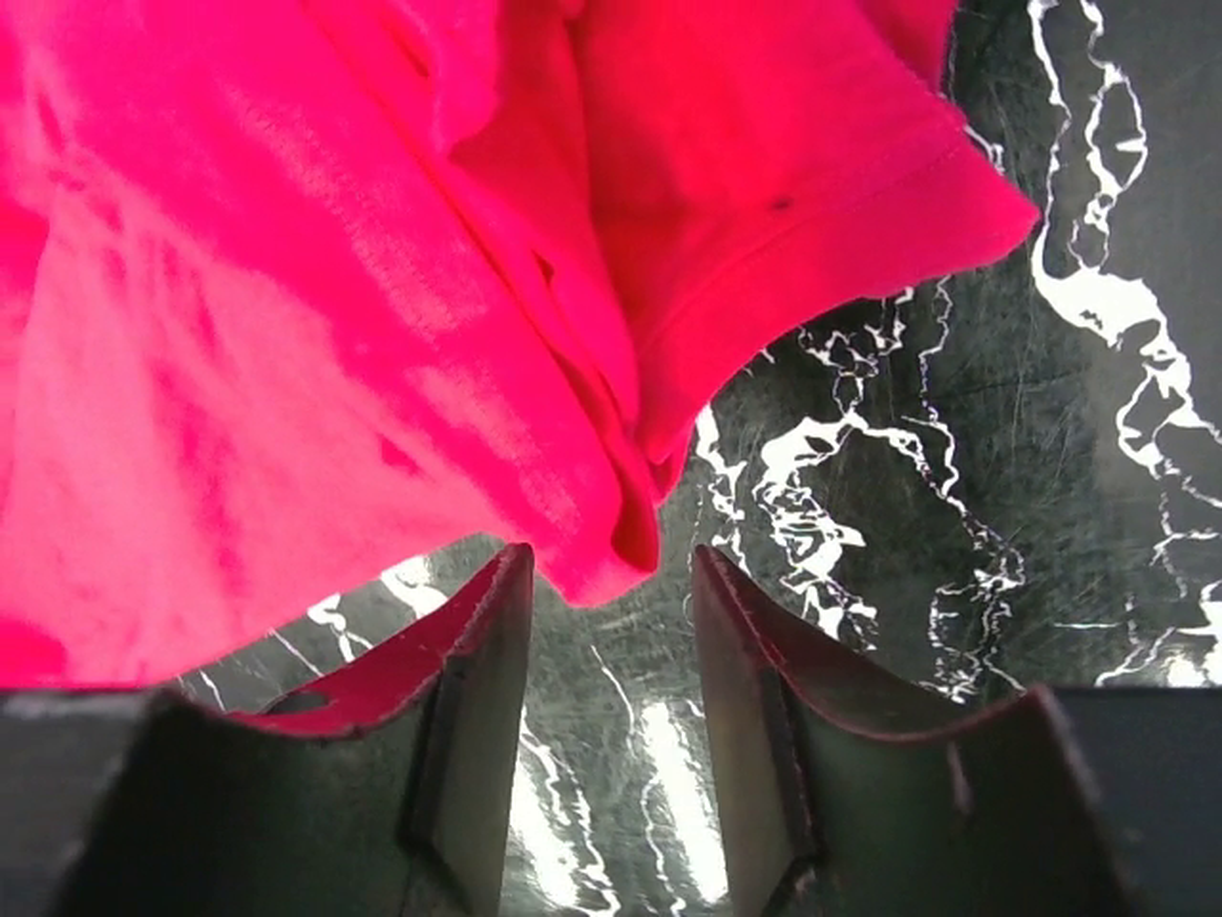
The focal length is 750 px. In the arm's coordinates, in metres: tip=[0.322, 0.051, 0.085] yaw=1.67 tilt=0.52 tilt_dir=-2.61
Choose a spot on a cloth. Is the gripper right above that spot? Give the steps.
Cloth: pixel (375, 281)
Going straight down, the gripper lands at: (628, 526)
Error right in the image ≈ -0.062 m
Error up in the image ≈ 0.049 m
Image right, in the arm's axes = (cos(yaw), sin(yaw)) = (cos(1.67), sin(1.67)) = (-0.099, 0.995)
Image up, in the arm's axes = (-sin(yaw), cos(yaw)) = (-0.995, -0.099)
Move = error right × image right + error up × image up = -0.062 × (-0.099, 0.995) + 0.049 × (-0.995, -0.099) = (-0.043, -0.067) m
Goal = tip + move = (0.322, 0.051) + (-0.043, -0.067) = (0.279, -0.016) m
Length of the move = √((-0.043)² + (-0.067)²) = 0.080 m
Lined up (within 0.02 m)? 0.080 ≥ 0.02, so no
